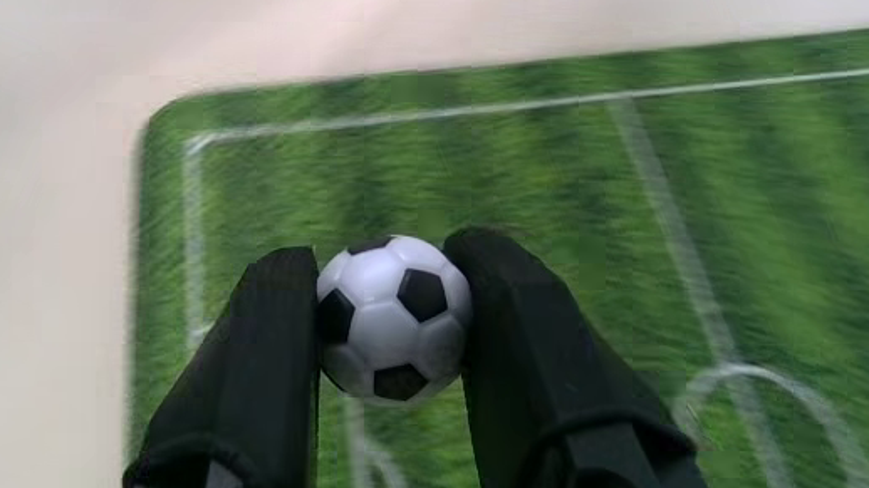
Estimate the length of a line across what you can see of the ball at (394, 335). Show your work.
Physical size ≈ 2.2 cm
Edge pixels: (394, 235), (394, 404)
Size in pixels = 404 − 235 = 169 px
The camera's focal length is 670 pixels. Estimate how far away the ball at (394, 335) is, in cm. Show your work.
Depth = focal length × physical size / size in pixels = 670 × 2.2 / 169 = 8.7 cm
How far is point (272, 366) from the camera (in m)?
0.065
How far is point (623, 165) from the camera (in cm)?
16.2
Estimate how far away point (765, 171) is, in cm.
16.1
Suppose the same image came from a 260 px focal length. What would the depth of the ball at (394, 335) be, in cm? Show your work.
Depth = focal length × physical size / size in pixels = 260 × 2.2 / 169 = 3.4 cm
